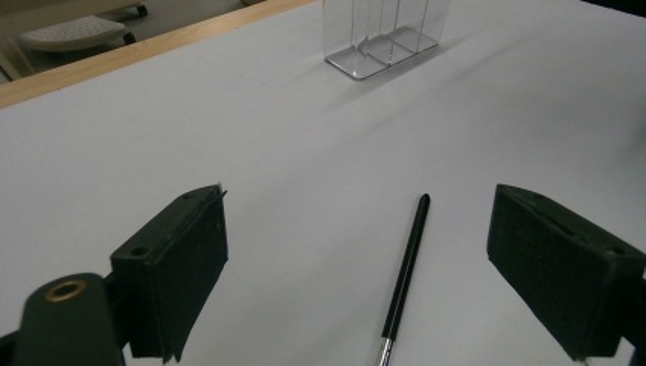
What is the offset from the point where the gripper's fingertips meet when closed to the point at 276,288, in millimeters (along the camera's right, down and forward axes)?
(-37, 54, 77)

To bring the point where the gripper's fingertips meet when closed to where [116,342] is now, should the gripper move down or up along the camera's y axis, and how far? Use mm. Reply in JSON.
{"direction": "down", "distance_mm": 16}

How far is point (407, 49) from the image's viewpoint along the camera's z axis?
342 mm

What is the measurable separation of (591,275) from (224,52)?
0.383m

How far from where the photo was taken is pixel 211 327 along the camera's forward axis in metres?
0.177

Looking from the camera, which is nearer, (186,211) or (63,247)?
(186,211)

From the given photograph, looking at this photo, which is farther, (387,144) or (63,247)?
(387,144)

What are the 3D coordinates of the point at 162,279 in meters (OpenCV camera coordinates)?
(-0.032, 0.019, 0.064)

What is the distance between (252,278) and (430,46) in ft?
1.026

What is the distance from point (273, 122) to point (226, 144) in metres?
0.045

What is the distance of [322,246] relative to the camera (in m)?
0.208

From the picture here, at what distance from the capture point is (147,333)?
2.57 inches

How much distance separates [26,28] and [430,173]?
4.705 ft

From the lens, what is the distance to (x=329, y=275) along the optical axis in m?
0.196

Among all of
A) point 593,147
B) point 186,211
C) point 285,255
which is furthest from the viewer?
point 593,147

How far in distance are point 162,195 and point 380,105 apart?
197 millimetres

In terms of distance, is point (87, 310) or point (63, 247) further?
point (63, 247)

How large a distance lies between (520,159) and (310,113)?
175 millimetres

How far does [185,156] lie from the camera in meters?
0.264

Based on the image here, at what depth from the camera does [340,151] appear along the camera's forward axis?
10.38 inches

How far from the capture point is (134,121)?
0.294m

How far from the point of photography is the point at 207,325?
0.583ft

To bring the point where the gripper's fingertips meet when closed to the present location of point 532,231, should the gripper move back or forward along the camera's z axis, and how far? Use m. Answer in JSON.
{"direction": "back", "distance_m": 0.034}

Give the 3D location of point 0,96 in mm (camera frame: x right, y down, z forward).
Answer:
(-349, -93, 355)

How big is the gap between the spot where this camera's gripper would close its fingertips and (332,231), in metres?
0.105

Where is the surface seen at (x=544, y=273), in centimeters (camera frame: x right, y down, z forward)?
(5.2, 2.1, 7.7)

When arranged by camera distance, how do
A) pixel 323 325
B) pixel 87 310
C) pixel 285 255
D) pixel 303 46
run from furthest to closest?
pixel 303 46, pixel 285 255, pixel 323 325, pixel 87 310
